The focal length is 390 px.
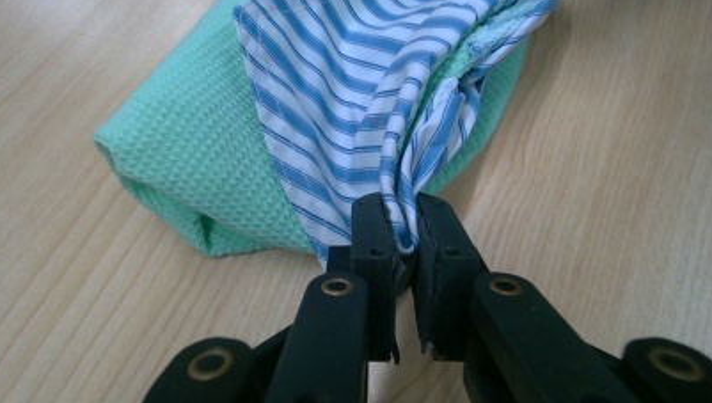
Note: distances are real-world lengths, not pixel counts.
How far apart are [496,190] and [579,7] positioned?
0.086 meters

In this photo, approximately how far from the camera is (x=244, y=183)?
0.120 metres

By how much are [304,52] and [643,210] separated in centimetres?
11.5

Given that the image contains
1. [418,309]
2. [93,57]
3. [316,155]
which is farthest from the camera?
[93,57]

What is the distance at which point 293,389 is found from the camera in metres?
0.050

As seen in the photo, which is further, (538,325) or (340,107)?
(340,107)

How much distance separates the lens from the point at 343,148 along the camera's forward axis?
0.386 feet

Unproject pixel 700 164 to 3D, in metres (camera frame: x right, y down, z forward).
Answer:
(0.107, -0.012, 0.119)

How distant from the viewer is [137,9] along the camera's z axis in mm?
196

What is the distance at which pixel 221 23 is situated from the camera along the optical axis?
0.392 feet

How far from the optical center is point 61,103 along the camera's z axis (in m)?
0.179

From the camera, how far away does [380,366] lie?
4.41 inches

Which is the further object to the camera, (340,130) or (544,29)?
(544,29)

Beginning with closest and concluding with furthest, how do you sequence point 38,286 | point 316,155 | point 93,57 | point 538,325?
point 538,325 < point 316,155 < point 38,286 < point 93,57

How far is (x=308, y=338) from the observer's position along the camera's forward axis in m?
0.059

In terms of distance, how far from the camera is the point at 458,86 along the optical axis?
0.361 ft

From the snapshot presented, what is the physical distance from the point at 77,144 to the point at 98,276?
0.212ft

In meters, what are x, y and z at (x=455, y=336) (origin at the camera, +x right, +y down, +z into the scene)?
(0.020, 0.027, 0.078)

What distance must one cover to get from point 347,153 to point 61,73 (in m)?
0.164

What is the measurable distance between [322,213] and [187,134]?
0.171 ft

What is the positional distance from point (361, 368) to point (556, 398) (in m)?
0.025

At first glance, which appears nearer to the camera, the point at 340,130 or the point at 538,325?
the point at 538,325

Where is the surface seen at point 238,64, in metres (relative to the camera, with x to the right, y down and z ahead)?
(-0.034, -0.040, 0.112)
